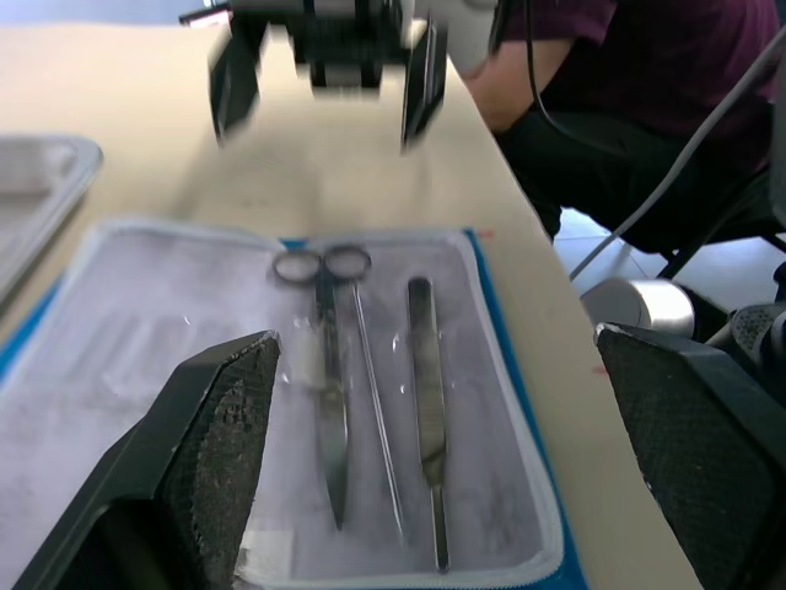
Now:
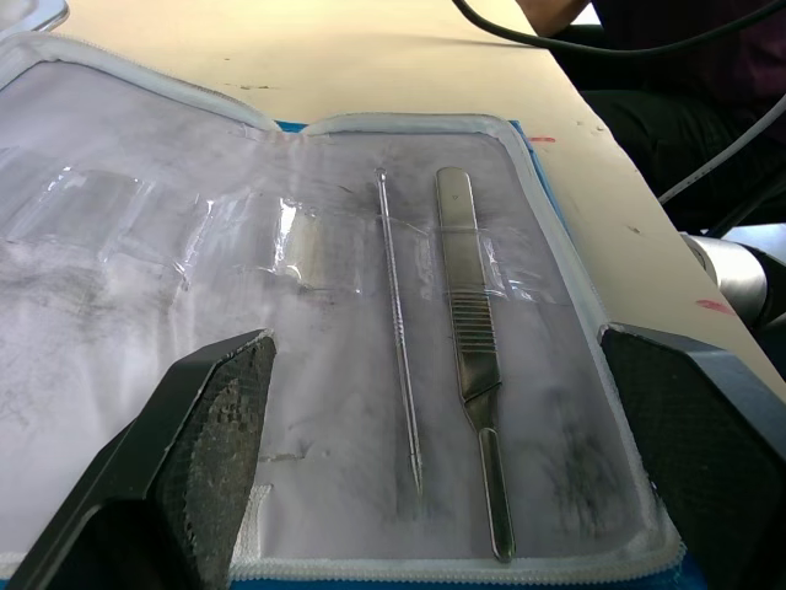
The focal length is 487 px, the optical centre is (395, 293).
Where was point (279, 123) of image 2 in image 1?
[285, 243]
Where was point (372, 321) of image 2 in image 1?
[360, 410]
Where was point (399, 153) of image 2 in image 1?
[379, 266]
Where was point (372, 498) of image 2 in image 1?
[361, 537]
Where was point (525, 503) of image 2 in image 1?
[460, 534]
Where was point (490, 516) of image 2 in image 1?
[437, 544]
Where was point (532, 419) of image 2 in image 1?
[469, 476]
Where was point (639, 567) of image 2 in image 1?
[532, 571]
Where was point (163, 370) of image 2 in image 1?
hidden
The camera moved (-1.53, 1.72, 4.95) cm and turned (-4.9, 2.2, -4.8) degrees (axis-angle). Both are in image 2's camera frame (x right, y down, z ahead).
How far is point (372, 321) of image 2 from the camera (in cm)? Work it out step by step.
Same point in image 1: (360, 410)
Lens distortion: small
Without the rotation = (360, 410) rotated by (4.9, -2.2, 4.8) degrees = (334, 363)
Parallax in y = 363 - 321 = 42 px
Pixels from centre = 363 - 293 = 70 px
Depth = (focal length * move down - pixels from centre * move ahead) / parallax = (487 * 1.72 - 70 * 4.95) / 42 = (837.64 - 346.5) / 42 = 491.14 / 42 = 11.7 cm
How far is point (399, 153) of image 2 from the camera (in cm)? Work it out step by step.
Same point in image 1: (379, 266)
Lens distortion: small
Without the rotation = (379, 266) rotated by (4.9, -2.2, 4.8) degrees = (364, 222)
Parallax in y = 222 - 153 = 69 px
Pixels from centre = 222 - 293 = -71 px
Depth = (focal length * move down - pixels from centre * move ahead) / parallax = (487 * 1.72 - (-71) * 4.95) / 69 = (837.64 - (-351.45)) / 69 = 1189.09 / 69 = 17.2 cm
